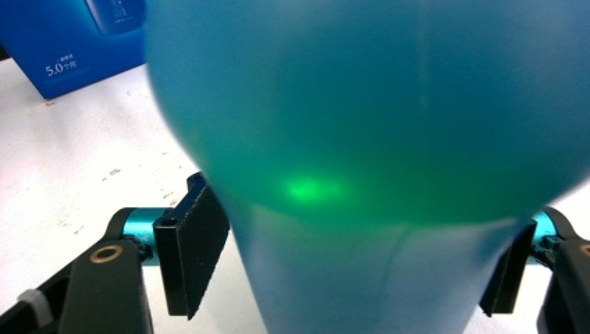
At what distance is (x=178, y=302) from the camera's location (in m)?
0.08

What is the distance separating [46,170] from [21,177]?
0.066ft

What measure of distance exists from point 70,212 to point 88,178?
36 mm

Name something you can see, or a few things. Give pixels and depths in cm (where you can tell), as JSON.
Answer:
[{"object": "blue box", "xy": [63, 48], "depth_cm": 35.4}, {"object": "bottle", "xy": [361, 105]}]

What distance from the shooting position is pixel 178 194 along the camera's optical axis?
0.767 feet

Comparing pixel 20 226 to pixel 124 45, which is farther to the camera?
pixel 124 45

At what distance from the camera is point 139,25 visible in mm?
398

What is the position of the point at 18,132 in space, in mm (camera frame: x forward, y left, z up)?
(322, 296, 36)

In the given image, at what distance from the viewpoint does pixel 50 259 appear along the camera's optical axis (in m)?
0.20

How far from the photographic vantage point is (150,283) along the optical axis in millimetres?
182

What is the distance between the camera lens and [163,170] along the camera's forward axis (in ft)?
0.84

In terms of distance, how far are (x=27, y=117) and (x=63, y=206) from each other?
0.18m

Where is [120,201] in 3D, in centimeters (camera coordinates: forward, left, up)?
(23.5, 13.6, -2.7)

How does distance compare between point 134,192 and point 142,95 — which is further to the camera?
point 142,95

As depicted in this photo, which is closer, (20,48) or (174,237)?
(174,237)

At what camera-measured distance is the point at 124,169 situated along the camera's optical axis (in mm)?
262

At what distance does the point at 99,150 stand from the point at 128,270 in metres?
0.27

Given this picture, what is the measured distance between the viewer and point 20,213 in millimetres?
236
